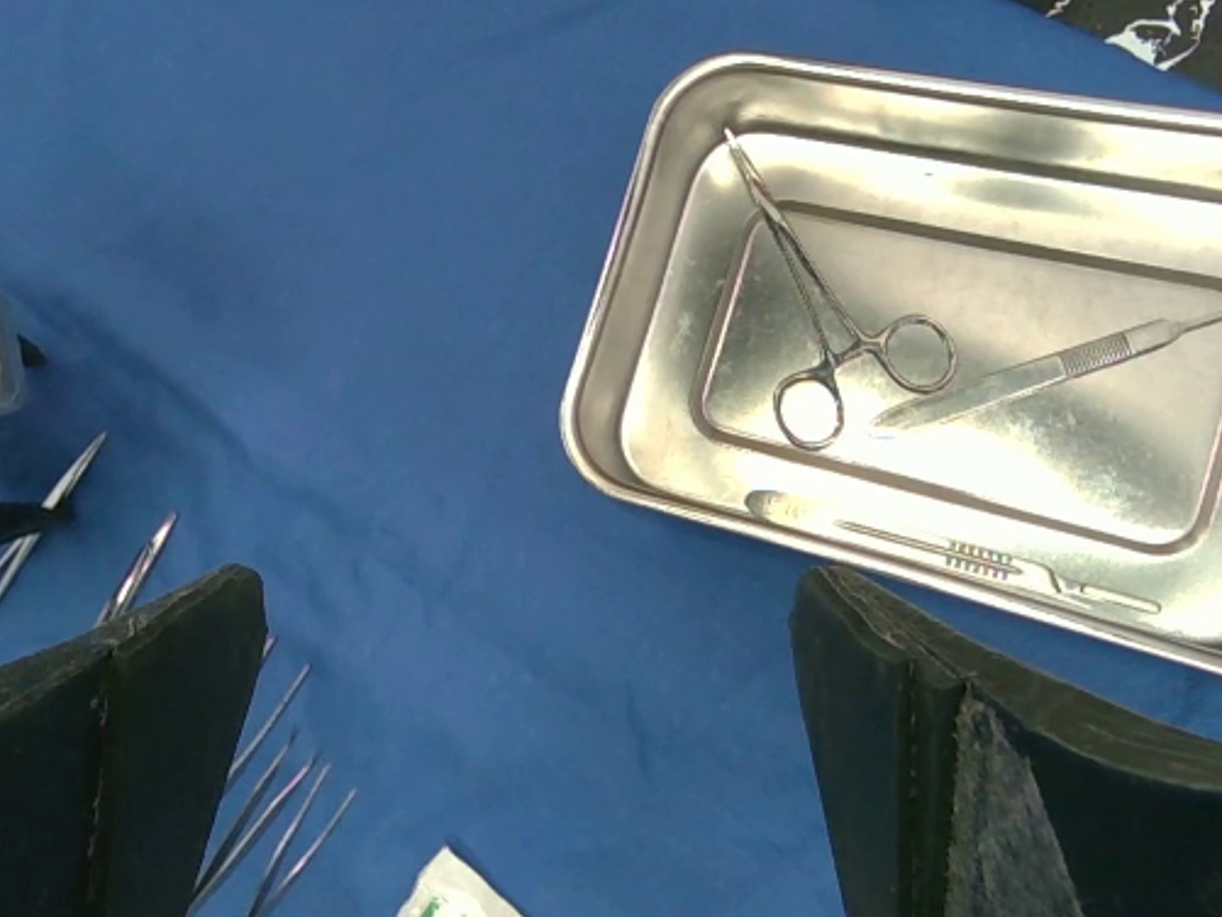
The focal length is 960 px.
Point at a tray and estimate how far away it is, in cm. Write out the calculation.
Position in the image: (1179, 479)
Edge pixels: (950, 591), (1014, 90)
Size in pixels = sqrt((1014 - 950)^2 + (591 - 90)^2) = 505 px
Actual size: about 15.8 cm
Depth = focal length * actual size / size in pixels = 960 * 15.8 / 505 = 30.0 cm
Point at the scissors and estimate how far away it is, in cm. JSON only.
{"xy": [864, 342], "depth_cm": 34.3}
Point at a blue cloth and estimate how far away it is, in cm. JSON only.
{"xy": [279, 147], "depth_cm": 43.2}
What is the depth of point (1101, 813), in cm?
6.6
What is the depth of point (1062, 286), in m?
0.326
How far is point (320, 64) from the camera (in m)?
0.431
